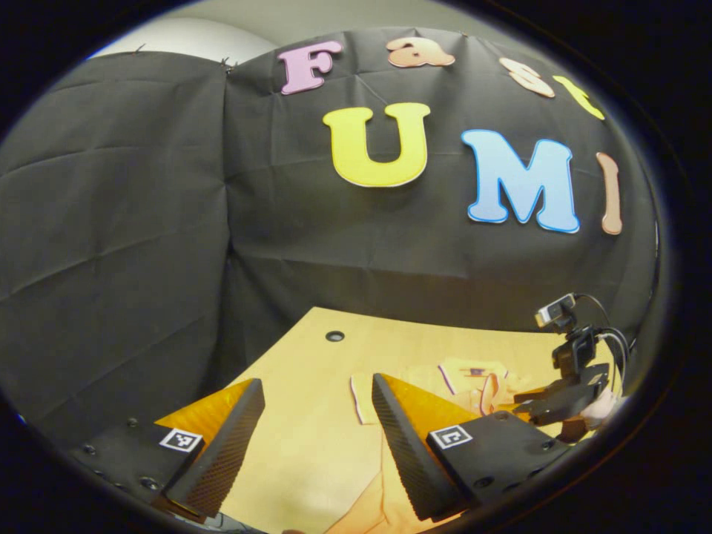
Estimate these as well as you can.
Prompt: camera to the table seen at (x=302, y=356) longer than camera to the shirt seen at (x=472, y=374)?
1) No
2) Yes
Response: 2

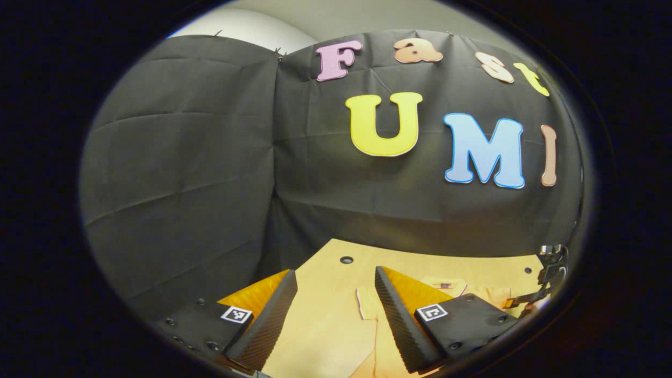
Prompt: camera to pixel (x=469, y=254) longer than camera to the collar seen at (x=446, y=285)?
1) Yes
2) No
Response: 1

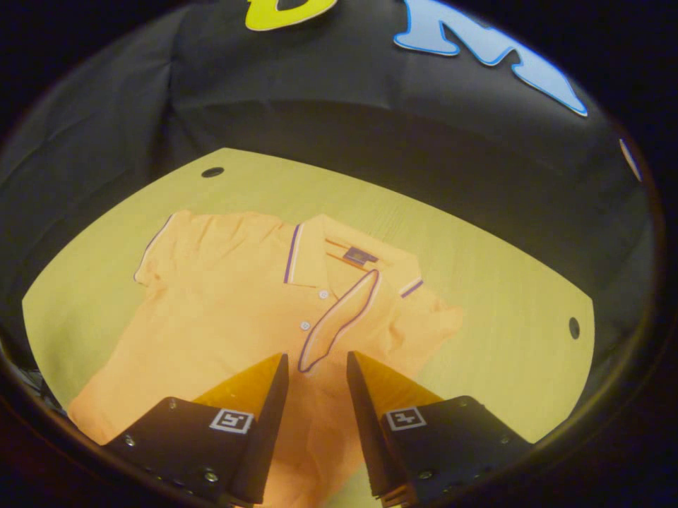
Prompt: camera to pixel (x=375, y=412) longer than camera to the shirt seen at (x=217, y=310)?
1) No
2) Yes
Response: 1

